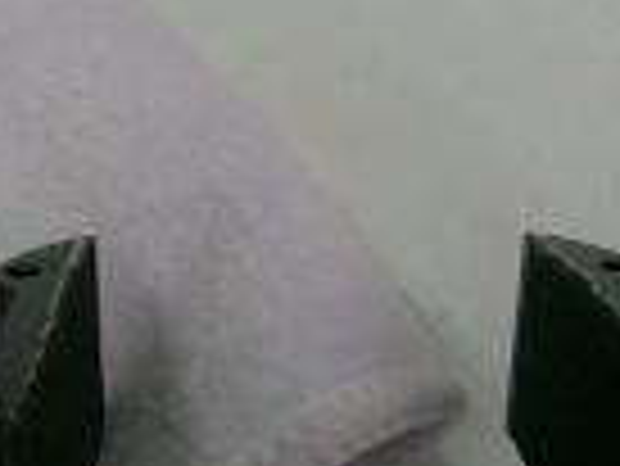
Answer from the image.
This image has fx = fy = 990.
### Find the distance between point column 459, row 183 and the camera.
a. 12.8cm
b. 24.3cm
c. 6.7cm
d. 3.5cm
a. 12.8cm

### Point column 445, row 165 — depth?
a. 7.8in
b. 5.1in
b. 5.1in

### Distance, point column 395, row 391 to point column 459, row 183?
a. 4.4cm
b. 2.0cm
a. 4.4cm

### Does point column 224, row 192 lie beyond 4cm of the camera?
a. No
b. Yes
b. Yes

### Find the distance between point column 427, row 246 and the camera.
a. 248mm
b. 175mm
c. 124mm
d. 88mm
c. 124mm

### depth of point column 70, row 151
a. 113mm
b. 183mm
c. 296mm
a. 113mm

